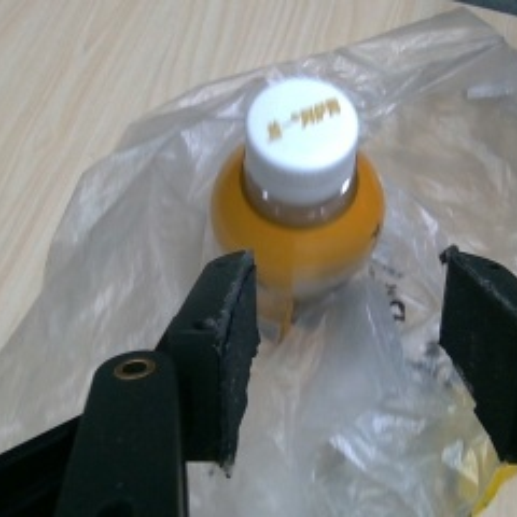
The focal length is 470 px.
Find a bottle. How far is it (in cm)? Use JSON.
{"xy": [298, 190], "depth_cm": 12.3}
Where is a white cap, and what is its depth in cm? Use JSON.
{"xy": [302, 115], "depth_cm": 12.0}
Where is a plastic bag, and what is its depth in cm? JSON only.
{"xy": [365, 444], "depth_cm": 17.8}
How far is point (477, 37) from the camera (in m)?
0.300
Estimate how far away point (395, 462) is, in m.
0.179
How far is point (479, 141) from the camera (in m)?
0.313
